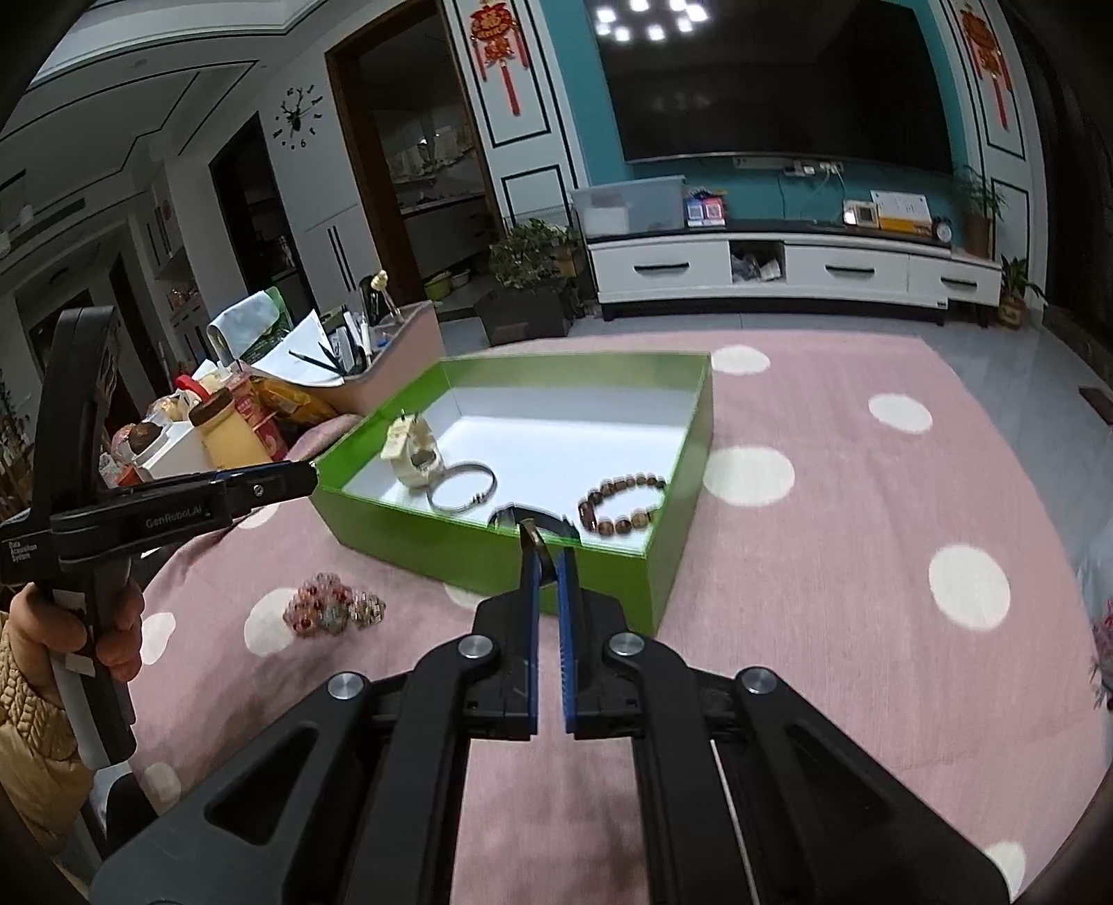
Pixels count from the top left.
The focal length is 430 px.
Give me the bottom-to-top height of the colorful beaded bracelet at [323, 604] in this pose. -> about 2.1 cm
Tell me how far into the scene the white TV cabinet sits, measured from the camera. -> about 160.8 cm
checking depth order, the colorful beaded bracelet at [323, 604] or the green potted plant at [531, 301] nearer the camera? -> the colorful beaded bracelet
